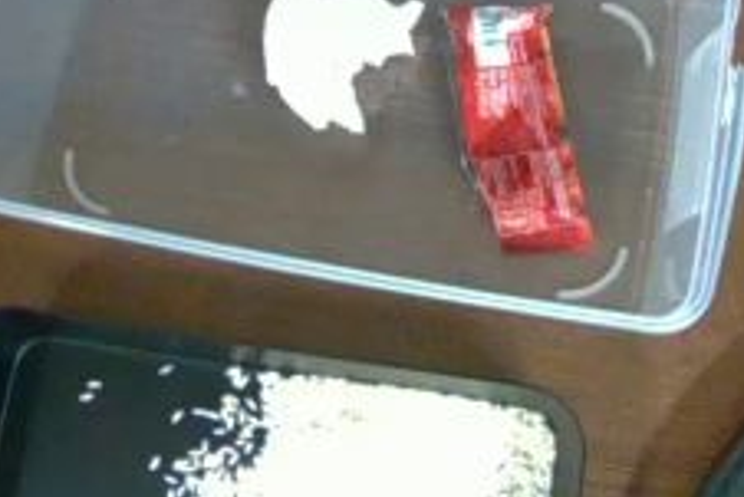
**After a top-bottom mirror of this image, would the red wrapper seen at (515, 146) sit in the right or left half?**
right

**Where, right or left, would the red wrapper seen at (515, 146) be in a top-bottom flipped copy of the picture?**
right

